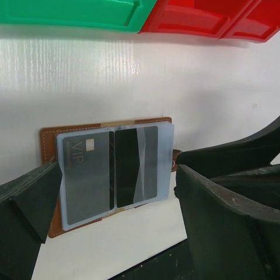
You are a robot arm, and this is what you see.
How far forward along the gripper's pointing direction does the silver-grey plastic card at (88, 175) sit relative to the gripper's fingertips? No need to be exact.
Answer: 3 centimeters
Distance, please: fingertips to the black plastic card at (133, 166). No need to be exact.
Answer: 10 centimeters
What is the lateral distance, with direction, from the gripper tips to the silver-grey plastic card at (88, 175)? No need to be exact.
Answer: left by 3 centimeters
